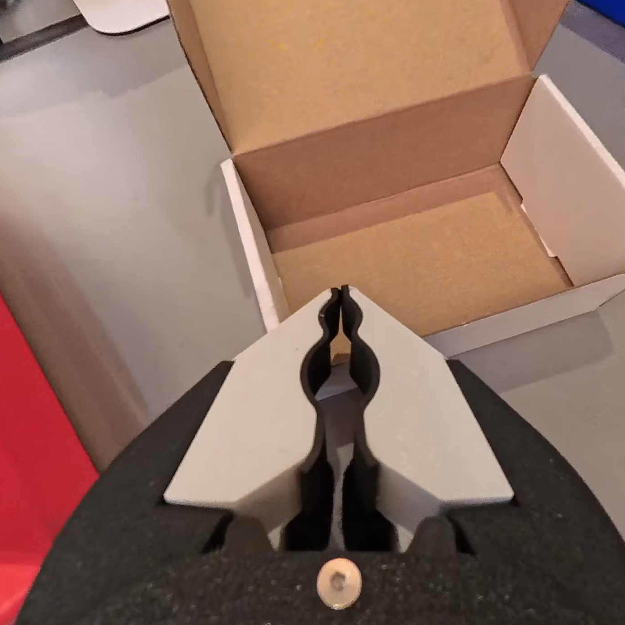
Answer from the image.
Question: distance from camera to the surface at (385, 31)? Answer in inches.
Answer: 6.7 inches

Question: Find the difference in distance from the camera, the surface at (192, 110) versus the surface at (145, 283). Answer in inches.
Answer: 2.2 inches

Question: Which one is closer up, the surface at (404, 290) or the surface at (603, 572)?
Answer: The surface at (603, 572)

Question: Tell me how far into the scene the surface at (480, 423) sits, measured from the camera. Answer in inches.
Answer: 2.9 inches

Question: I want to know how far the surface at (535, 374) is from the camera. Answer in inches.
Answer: 6.4 inches

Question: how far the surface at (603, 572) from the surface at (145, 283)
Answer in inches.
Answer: 8.6 inches

